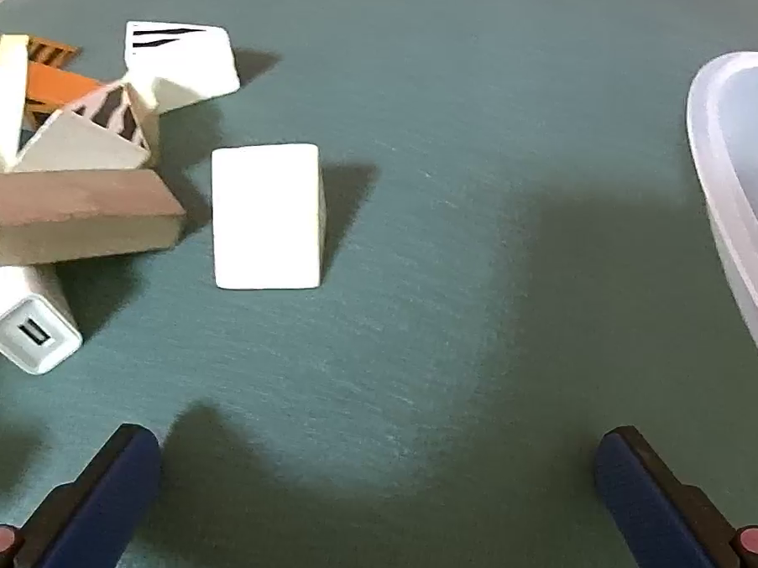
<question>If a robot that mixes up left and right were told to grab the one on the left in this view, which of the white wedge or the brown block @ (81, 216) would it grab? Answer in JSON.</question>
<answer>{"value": "the white wedge"}</answer>
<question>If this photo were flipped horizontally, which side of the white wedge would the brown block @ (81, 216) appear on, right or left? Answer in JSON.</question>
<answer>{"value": "right"}</answer>
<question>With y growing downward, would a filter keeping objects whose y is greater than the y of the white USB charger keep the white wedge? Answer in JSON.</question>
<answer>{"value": "no"}</answer>
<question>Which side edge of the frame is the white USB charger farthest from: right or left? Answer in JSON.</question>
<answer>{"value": "right"}</answer>
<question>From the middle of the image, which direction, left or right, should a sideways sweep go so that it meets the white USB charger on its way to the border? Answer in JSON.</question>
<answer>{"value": "left"}</answer>
